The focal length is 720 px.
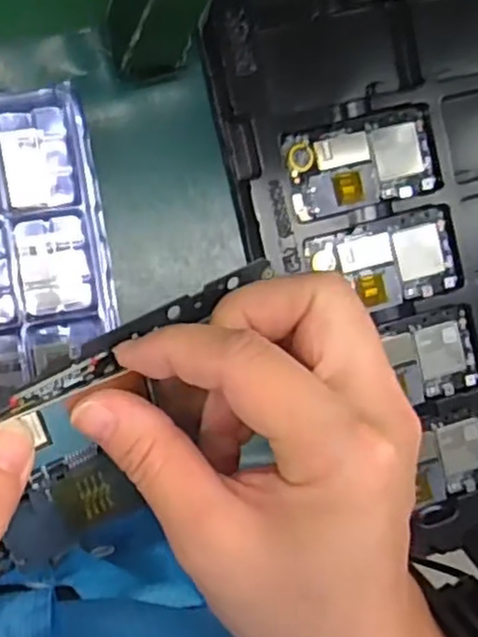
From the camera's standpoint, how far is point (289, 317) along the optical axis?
20.3 centimetres

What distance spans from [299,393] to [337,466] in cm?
2.0

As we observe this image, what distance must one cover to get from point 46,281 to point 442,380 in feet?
1.18

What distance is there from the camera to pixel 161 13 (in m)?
0.42

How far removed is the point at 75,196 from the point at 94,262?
0.136 feet

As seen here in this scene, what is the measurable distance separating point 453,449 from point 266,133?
0.31 metres

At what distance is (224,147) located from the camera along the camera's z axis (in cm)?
56.8

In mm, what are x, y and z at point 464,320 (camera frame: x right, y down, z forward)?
(186, 1, 630)

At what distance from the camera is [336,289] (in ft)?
0.66

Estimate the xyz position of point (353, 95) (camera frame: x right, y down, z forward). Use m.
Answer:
(0.089, -0.179, 0.592)

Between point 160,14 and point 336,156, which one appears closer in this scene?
point 160,14

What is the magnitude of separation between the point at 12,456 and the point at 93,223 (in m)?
0.25

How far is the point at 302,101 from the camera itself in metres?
0.57

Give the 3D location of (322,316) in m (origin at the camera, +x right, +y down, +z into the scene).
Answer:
(0.022, -0.001, 0.200)

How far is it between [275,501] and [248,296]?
5.8 centimetres

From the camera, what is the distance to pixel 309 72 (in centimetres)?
57.6

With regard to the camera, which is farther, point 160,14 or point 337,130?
point 337,130

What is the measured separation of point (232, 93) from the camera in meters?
0.55

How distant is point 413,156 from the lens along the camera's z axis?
0.61 metres

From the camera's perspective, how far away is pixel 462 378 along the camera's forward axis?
632mm
